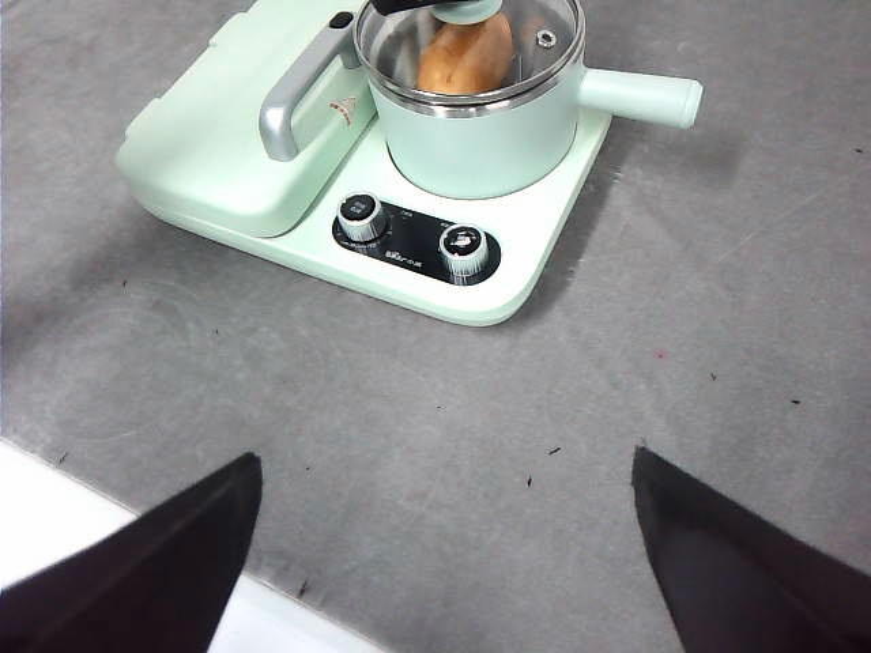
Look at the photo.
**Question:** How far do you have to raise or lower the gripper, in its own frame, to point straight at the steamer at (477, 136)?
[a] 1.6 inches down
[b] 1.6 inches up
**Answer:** [b] 1.6 inches up

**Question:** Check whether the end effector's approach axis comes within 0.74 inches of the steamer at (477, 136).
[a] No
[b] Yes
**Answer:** [a] No

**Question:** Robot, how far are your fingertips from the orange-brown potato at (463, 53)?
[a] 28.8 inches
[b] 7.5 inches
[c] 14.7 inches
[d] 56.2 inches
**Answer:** [c] 14.7 inches

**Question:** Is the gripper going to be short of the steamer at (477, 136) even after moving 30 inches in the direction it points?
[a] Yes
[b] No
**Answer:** [b] No

